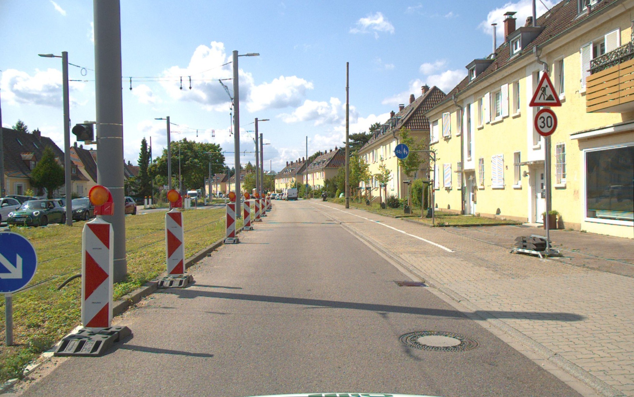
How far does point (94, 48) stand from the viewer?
8483 mm

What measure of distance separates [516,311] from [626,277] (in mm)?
3245

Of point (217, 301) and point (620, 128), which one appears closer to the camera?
point (217, 301)

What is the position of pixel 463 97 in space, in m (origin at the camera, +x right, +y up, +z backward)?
(7.65, 5.02, -28.90)

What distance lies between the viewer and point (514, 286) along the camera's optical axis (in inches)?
332

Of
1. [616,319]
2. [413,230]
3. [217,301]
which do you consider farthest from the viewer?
[413,230]

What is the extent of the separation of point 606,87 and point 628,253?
5.51m

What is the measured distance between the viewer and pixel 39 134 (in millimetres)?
73855

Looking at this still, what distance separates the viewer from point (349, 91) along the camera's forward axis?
46.5 meters

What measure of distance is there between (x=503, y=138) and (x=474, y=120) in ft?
13.0

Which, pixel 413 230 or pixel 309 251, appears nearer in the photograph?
pixel 309 251

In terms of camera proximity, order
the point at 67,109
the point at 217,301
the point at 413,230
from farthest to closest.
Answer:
the point at 67,109 → the point at 413,230 → the point at 217,301

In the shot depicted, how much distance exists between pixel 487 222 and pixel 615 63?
865 cm

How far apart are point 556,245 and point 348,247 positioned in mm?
5499

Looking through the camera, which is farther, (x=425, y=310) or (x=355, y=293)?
(x=355, y=293)

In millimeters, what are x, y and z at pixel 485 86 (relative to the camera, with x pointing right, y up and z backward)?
(7923, 4996, -25838)

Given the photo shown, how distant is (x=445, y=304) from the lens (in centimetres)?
739

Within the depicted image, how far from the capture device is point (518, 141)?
73.2 feet

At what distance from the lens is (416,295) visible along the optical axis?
8.13m

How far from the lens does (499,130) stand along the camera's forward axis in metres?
24.4

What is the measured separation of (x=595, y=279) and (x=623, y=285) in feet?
2.02

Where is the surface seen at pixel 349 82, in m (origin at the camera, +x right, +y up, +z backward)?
(2.35, 9.37, -46.58)

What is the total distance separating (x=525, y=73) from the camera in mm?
21536
